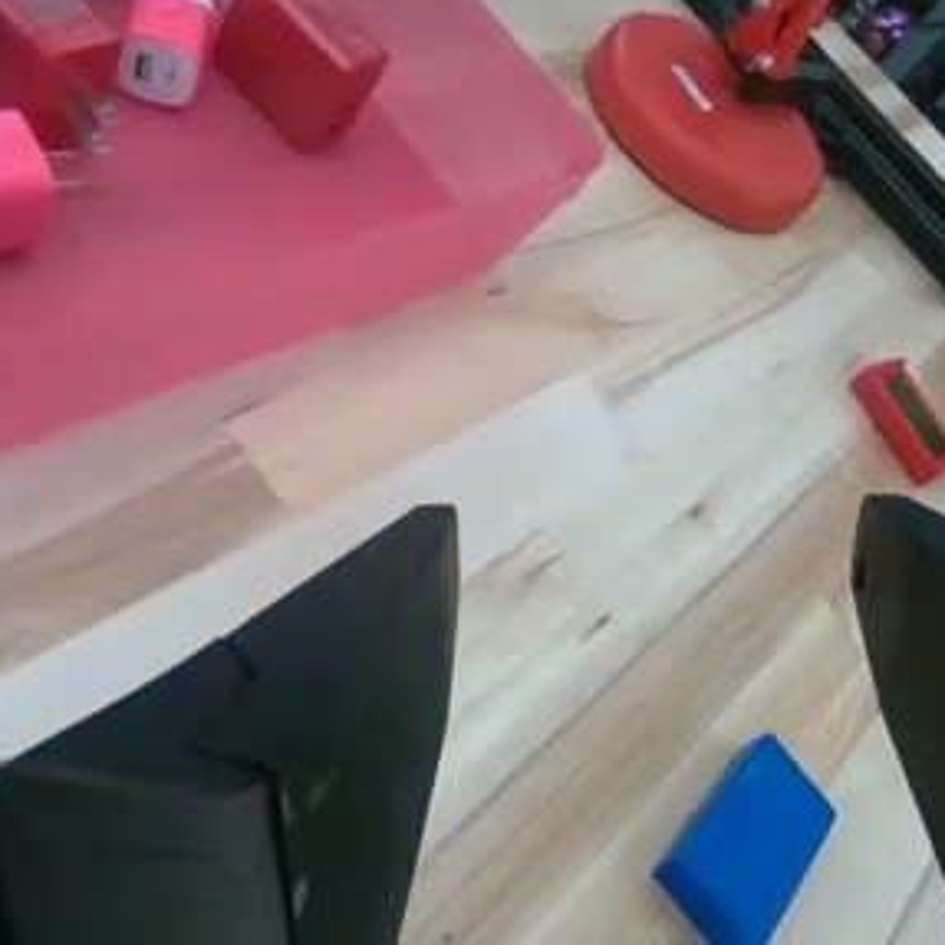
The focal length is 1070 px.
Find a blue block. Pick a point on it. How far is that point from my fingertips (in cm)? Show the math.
Where the fingertips would meet: at (673, 550), depth: about 11.0 cm
Blue block: at (732, 874), depth: about 31.6 cm
Forward = object depth - fingertip depth = 31.6 - 11.0 = 20.6 cm
Right of the fingertips: about 3.7 cm
Down from the fingertips: about 13.3 cm
Distance = sqrt(forward^2 + right^2 + down^2) = sqrt(20.6^2 + 3.7^2 + 13.3^2) = 24.8 cm
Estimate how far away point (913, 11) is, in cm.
262.2
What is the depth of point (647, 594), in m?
0.386
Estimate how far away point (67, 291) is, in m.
0.327
